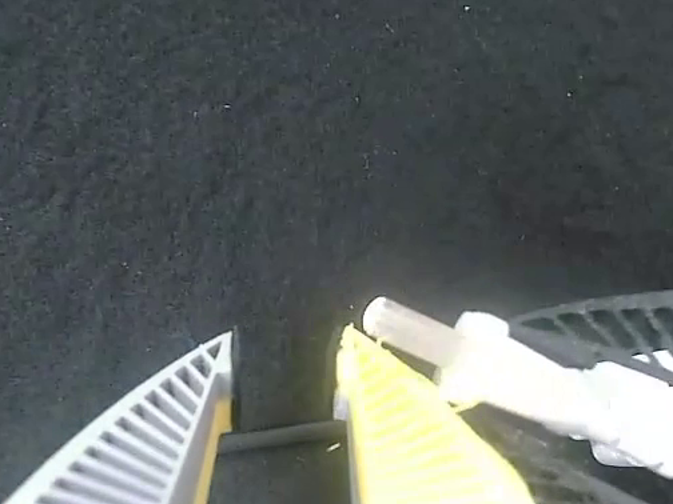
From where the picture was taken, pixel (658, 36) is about 23.2 centimetres away.
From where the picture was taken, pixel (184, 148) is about 18.9 centimetres away.
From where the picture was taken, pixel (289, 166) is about 19.2 centimetres away.
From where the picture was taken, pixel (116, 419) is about 9.7 centimetres away.
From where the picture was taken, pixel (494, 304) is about 18.7 centimetres away.
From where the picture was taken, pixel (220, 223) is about 18.2 centimetres away.
